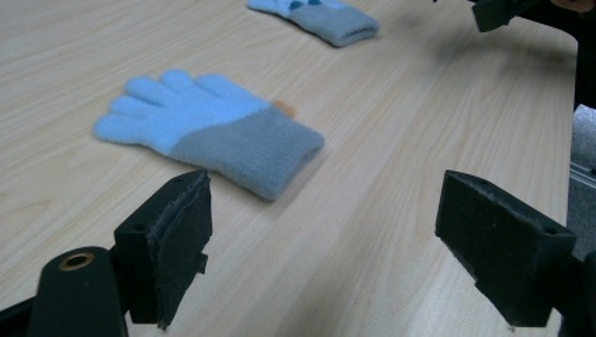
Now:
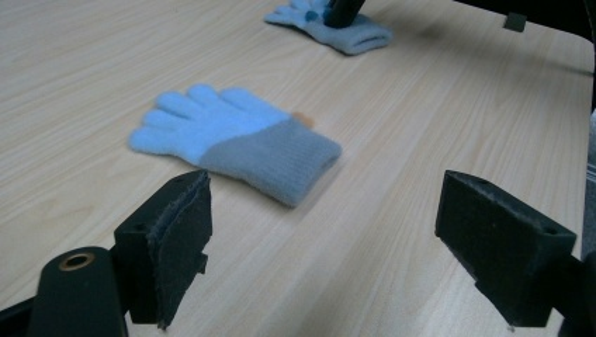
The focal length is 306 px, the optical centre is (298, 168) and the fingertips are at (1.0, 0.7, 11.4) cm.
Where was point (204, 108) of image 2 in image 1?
[178, 95]
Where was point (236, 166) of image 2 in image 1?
[211, 157]
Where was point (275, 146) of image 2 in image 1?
[253, 136]
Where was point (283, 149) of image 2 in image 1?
[261, 139]
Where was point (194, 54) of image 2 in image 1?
[170, 37]
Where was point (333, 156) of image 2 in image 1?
[315, 147]
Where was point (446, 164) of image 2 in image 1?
[432, 157]
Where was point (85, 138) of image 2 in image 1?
[44, 125]
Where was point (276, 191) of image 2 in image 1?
[253, 184]
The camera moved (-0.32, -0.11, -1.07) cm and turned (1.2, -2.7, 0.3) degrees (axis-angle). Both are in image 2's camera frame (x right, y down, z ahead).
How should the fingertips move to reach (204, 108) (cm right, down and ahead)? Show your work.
Match in image 1: (178, 95)
Lens distortion: small
With the camera's turn undone = (178, 95) rotated by (-1.2, 2.7, -0.3) degrees = (195, 104)
Shift in x = 195 - 204 = -9 px, too small to triangulate
Estimated depth ~ 21.7 cm
Right of the camera = (x - centre x) * depth / focal length = (204 - 298) * 21.7 / 306 = -6.7 cm
Down from the camera = (y - centre y) * depth / focal length = (108 - 168) * 21.7 / 306 = -4.3 cm
From the fingertips = (right, down, depth) - fingertips = (-6.7, -4.3, 21.7) - (1.0, 0.7, 11.4) = (-7.7, -5.0, 10.3) cm
Between the fingers? no
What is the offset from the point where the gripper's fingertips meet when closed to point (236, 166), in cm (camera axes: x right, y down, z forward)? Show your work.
Match in image 1: (211, 157)
Lens distortion: small
With the camera's turn undone = (211, 157) rotated by (-1.2, 2.7, -0.3) degrees = (226, 164)
Shift in x = 226 - 236 = -10 px
Pixels from centre = 226 - 298 = -72 px
Depth = (focal length * move right - pixels from centre * move ahead) / shift = (306 * (-0.32) - (-72) * (-1.07)) / (-10) = (-97.92 - 77.04) / (-10) = -174.96 / (-10) = 17.5 cm
Right of the camera = (x - centre x) * depth / focal length = (236 - 298) * 17.5 / 306 = -3.5 cm
Down from the camera = (y - centre y) * depth / focal length = (166 - 168) * 17.5 / 306 = -0.1 cm
From the fingertips = (right, down, depth) - fingertips = (-3.5, -0.1, 17.5) - (1.0, 0.7, 11.4) = (-4.5, -0.8, 6.1) cm
Between the fingers? no
